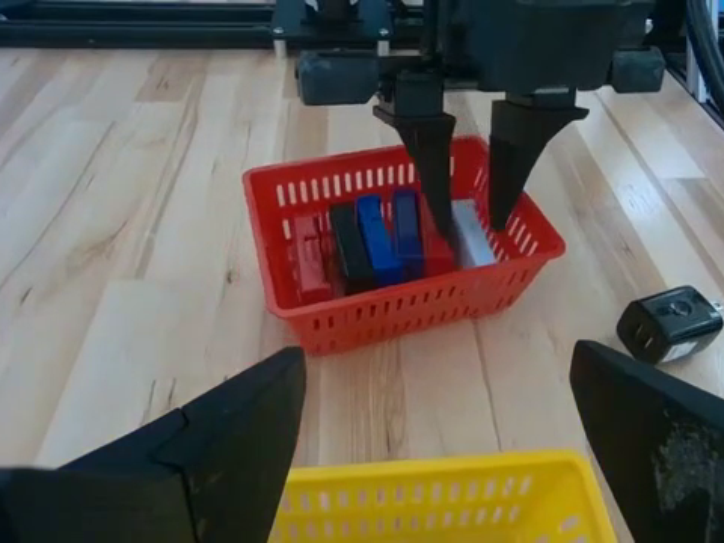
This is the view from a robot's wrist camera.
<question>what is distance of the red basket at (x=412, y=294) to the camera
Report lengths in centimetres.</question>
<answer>It's 24.2 centimetres away.</answer>
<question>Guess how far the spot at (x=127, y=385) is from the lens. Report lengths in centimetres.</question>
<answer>Somewhere near 26.2 centimetres.</answer>
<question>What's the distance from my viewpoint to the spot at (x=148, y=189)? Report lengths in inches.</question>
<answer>Estimated at 14.6 inches.</answer>
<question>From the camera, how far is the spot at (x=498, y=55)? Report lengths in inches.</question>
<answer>Around 7.5 inches.</answer>
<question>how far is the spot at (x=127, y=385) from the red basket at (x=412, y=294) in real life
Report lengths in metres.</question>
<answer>My estimate is 0.156 metres.</answer>
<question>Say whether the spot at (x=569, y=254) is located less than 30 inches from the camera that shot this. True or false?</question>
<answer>true</answer>
